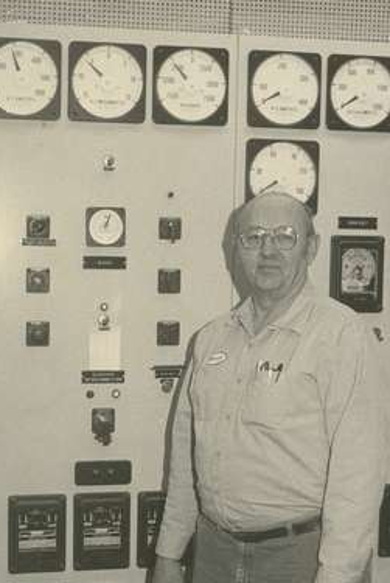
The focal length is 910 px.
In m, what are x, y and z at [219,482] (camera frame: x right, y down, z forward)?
(0.07, 0.53, 2.50)

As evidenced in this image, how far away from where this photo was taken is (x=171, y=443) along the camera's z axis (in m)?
2.88

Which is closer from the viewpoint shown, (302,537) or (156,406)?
(302,537)

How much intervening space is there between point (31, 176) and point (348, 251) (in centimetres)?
109

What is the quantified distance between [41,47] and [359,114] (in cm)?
108

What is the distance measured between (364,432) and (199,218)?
1.03 meters

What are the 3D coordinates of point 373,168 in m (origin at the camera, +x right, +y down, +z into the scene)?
(0.61, -0.42, 3.21)

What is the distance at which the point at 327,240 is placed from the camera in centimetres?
316

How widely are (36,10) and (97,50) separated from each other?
328 mm

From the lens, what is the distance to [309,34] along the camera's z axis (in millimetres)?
3389

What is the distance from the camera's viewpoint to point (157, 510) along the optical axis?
120 inches

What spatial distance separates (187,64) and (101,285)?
0.77m

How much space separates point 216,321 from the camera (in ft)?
9.01

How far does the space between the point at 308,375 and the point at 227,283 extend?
0.74 meters

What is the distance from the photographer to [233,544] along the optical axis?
2479 millimetres

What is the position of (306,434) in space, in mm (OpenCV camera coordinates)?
(297, 379, 2412)

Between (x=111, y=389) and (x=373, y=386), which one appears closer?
(x=373, y=386)

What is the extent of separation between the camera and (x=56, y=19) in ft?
10.4

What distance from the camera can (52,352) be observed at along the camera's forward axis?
2967 mm

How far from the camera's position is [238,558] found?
2464mm

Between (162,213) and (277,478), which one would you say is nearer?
(277,478)
